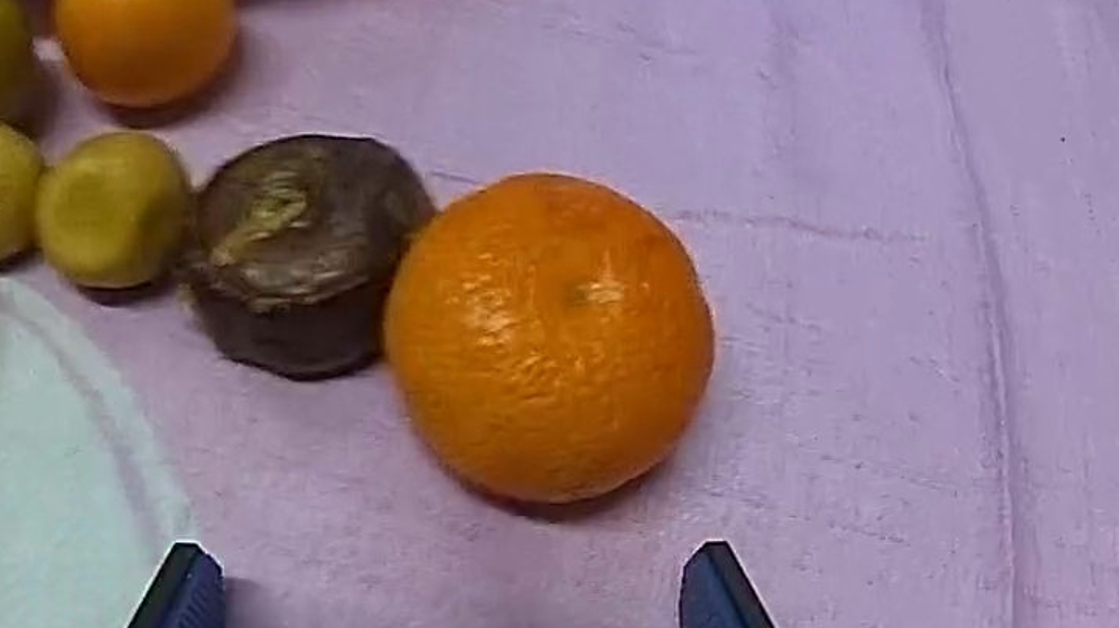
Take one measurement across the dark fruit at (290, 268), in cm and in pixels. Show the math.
Real span ≈ 3.8 cm
Endpoints: (254, 365), (340, 137)
Span in the image = √((340 - 254)² + (365 - 137)²) = 244 px
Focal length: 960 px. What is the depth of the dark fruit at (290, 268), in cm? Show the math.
Distance = focal length · real span / span in the image = 960 · 3.8 / 244 = 15.0 cm
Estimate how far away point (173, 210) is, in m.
0.149
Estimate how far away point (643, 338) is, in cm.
11.6
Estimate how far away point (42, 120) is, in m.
0.181
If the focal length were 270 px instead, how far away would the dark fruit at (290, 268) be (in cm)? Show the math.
Distance = focal length · real span / span in the image = 270 · 3.8 / 244 = 4.2 cm
